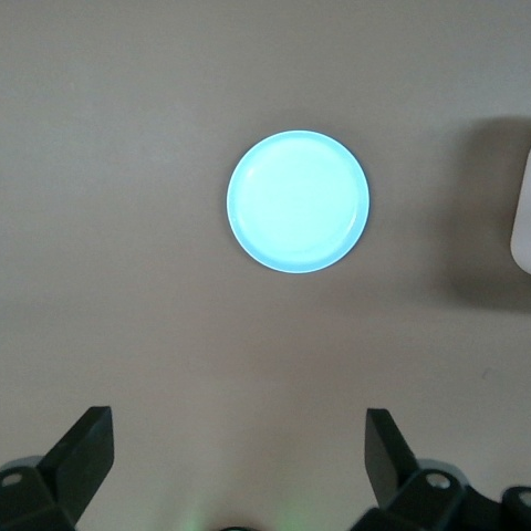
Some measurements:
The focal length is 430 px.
the light blue plate_width (m) = 0.185
camera-to-light blue plate distance (m) = 0.571
